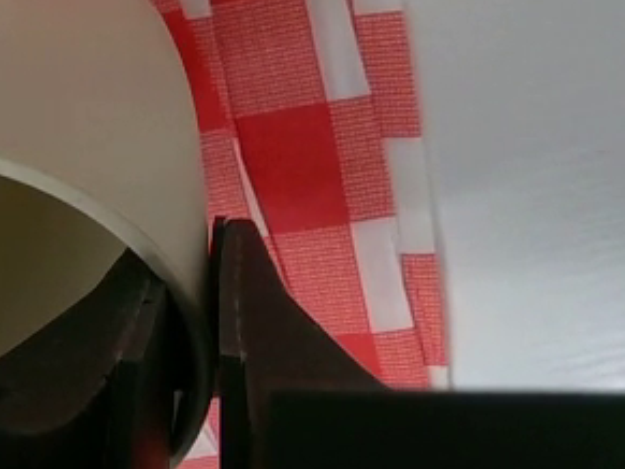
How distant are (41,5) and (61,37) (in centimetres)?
1.6

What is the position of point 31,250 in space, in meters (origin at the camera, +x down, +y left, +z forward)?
(0.004, 0.061, 0.180)

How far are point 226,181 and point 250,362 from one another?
14.7cm

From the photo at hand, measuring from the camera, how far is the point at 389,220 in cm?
22.8

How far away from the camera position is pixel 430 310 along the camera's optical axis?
0.236 m

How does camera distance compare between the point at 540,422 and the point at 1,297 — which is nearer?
the point at 540,422

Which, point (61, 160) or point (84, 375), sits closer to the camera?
point (84, 375)

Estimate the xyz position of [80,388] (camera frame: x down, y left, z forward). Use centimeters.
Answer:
(1.4, 2.1, 7.6)

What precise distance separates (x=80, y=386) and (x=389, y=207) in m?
0.157

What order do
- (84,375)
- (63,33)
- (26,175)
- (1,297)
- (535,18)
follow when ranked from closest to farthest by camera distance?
1. (84,375)
2. (26,175)
3. (63,33)
4. (1,297)
5. (535,18)

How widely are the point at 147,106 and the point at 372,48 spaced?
0.092m

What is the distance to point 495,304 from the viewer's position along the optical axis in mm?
238

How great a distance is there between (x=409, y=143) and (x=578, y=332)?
2.72 inches

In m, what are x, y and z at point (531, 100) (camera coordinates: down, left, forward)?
(-0.035, -0.056, 0.220)

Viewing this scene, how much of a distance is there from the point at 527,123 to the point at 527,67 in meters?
0.015

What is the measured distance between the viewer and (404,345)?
0.238m

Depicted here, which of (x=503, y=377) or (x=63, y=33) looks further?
(x=503, y=377)

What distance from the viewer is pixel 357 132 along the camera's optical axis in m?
0.223

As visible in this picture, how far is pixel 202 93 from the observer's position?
0.730 ft

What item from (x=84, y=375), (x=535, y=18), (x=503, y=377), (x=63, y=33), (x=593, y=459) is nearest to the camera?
(x=593, y=459)

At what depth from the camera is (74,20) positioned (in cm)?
15.2

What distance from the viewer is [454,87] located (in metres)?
0.220

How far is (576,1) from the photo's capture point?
8.29 inches
